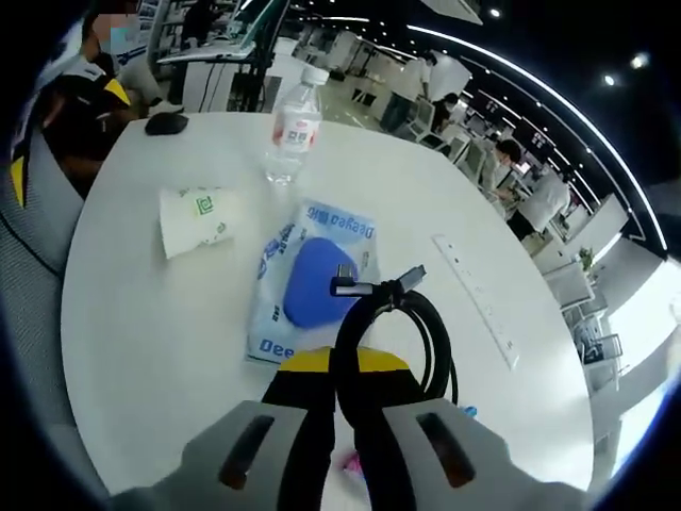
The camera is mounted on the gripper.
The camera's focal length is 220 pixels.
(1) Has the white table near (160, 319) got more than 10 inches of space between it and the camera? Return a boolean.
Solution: False
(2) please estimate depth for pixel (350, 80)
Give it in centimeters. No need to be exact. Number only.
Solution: 417
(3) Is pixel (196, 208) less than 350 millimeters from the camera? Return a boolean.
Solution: True
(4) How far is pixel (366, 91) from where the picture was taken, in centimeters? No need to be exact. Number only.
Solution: 392
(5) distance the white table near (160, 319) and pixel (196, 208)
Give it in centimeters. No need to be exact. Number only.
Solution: 11
